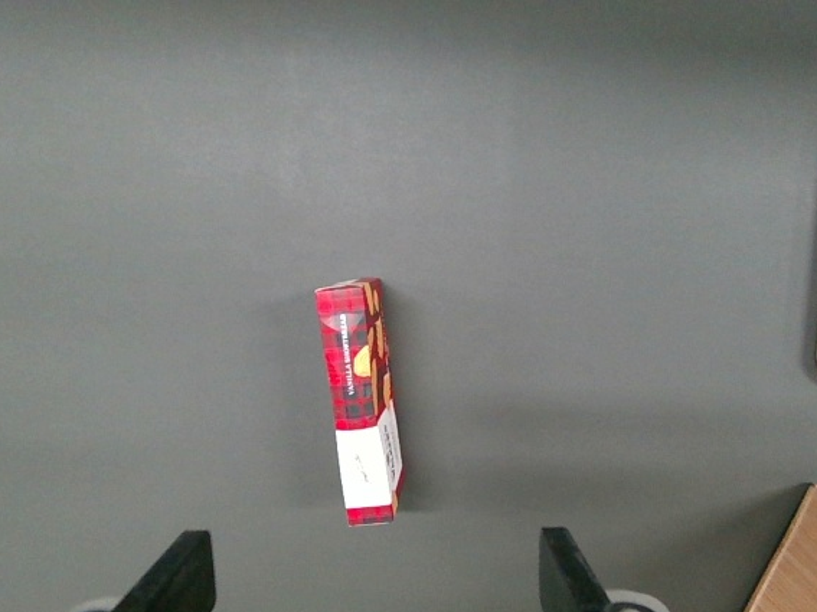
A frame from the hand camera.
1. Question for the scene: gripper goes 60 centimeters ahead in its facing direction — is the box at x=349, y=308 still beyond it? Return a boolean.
false
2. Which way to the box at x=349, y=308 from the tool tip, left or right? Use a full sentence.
With respect to the fingers, the box at x=349, y=308 is located on the left.
